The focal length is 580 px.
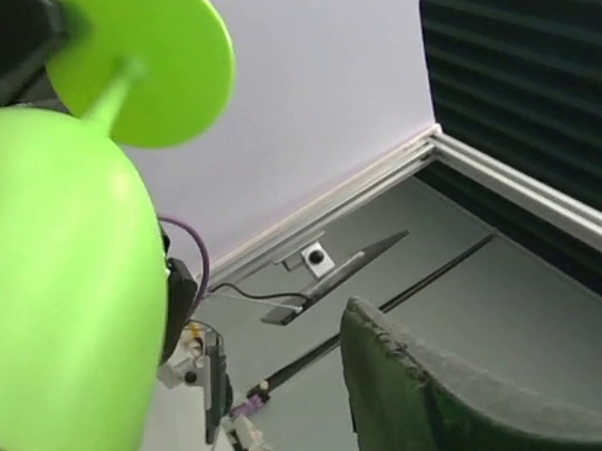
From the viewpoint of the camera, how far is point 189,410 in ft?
9.614

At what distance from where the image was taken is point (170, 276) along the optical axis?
0.482 m

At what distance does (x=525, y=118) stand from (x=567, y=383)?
52.30 inches

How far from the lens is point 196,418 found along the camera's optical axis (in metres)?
2.890

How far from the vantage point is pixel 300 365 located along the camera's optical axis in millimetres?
3517

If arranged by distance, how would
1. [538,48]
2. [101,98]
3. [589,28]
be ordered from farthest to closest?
[538,48]
[589,28]
[101,98]

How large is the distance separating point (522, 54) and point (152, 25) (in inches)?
108.87

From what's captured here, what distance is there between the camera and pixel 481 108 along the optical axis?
3203 mm

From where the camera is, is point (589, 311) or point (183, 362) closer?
point (183, 362)

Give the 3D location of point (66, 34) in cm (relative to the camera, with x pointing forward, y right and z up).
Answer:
(19.2, -8.2, 6.7)

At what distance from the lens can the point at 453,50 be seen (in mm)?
3094

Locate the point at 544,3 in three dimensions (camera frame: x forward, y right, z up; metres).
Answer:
(2.420, 0.962, 0.887)

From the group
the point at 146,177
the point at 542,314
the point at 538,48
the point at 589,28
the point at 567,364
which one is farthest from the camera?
the point at 542,314

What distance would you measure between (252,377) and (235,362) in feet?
0.491

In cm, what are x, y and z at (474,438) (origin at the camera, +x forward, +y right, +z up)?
(6.9, 2.0, -2.5)

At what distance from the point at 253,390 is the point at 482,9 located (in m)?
2.352

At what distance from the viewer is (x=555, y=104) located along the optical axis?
2.770 meters

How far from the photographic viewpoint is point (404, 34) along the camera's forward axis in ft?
2.900

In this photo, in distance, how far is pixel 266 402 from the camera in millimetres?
3390

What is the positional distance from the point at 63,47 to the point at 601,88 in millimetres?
2685

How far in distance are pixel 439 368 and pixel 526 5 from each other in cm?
273.3

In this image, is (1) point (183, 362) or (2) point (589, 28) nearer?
(1) point (183, 362)
